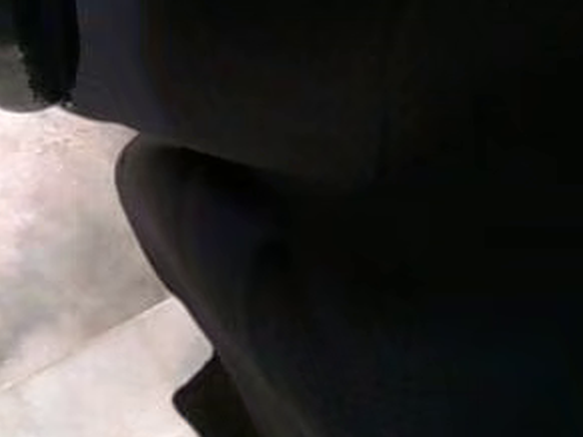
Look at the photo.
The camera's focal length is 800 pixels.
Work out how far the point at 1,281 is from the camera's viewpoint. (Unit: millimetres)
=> About 618 millimetres
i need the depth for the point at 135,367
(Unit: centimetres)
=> About 64.6 centimetres
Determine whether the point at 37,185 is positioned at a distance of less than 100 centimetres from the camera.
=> Yes
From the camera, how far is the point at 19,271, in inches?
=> About 24.3 inches
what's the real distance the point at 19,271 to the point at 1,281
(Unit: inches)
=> About 0.7 inches
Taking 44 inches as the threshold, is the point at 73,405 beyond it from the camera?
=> No
